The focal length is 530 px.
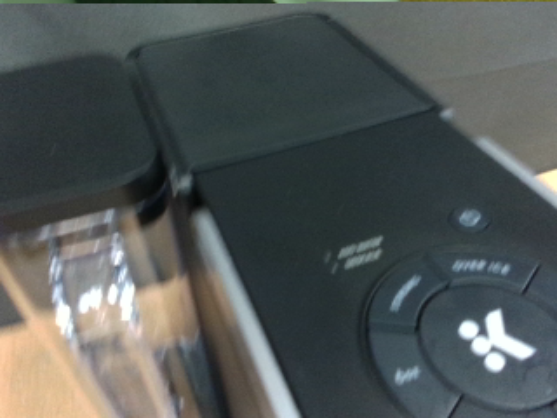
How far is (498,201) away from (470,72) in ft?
1.152

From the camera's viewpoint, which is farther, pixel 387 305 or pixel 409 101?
pixel 409 101

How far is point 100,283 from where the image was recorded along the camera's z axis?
20.6cm

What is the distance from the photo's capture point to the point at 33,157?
21.3cm

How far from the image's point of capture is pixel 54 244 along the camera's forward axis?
208 millimetres

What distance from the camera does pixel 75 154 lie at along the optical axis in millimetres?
214

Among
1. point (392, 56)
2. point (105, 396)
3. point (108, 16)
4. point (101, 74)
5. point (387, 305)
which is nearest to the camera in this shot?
point (387, 305)

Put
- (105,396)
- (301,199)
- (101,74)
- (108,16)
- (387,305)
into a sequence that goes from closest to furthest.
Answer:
(387,305), (301,199), (105,396), (101,74), (108,16)

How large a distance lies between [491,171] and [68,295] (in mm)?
164

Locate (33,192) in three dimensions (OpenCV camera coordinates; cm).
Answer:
(-9.3, -0.6, 19.7)

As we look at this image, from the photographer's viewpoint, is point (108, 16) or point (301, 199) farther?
point (108, 16)

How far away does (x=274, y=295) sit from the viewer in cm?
15.5

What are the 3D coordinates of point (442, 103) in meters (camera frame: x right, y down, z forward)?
(0.067, -0.045, 0.232)

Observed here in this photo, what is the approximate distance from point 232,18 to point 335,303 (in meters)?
0.299

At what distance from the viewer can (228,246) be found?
171mm

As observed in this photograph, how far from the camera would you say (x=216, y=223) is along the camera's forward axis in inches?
7.05

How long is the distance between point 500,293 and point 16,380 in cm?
46.3

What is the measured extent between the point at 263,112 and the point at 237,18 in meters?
0.191

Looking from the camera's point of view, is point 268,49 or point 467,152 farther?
point 268,49

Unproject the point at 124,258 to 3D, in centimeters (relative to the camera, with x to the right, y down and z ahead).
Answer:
(-6.5, 2.0, 21.5)

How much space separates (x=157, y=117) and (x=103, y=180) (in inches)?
1.74

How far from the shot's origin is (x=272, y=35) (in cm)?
29.1

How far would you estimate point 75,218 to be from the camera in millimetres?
203
